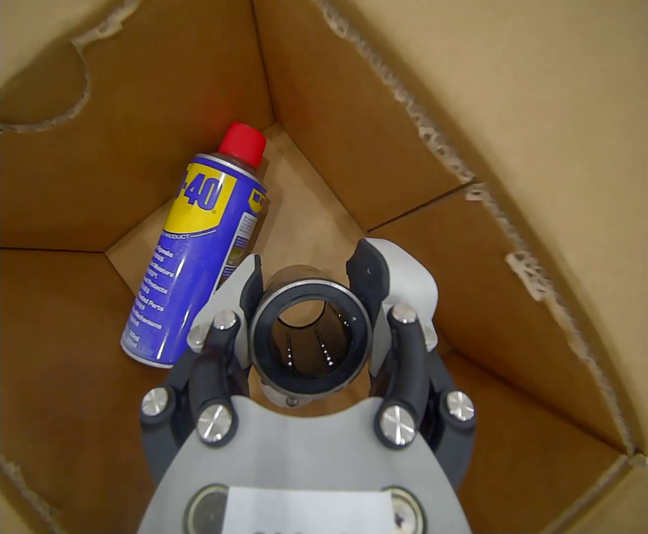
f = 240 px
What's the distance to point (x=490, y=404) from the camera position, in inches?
6.7 inches

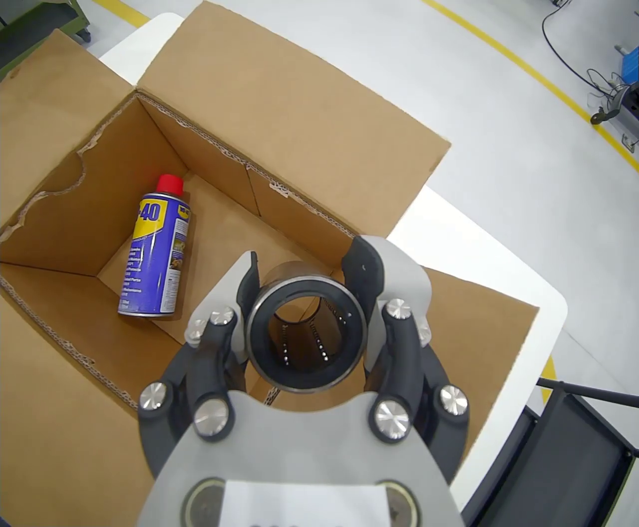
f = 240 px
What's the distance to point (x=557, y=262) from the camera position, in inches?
44.4 inches

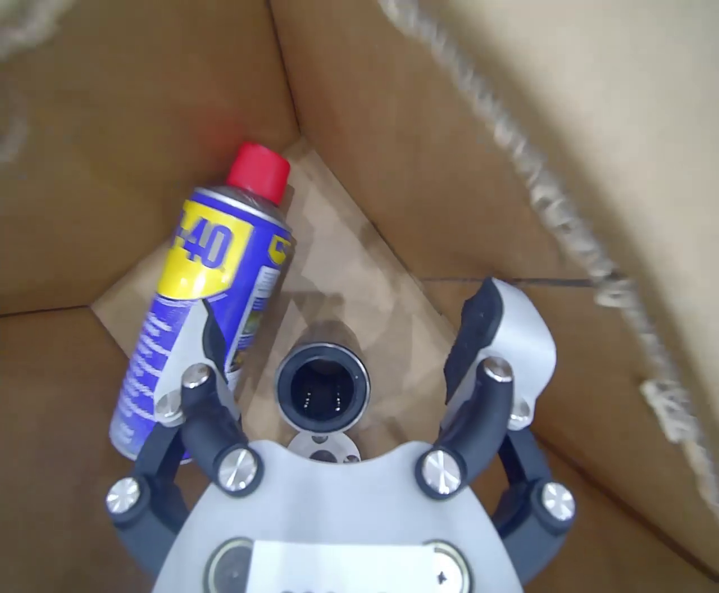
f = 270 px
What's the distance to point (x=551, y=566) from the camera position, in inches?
4.7 inches

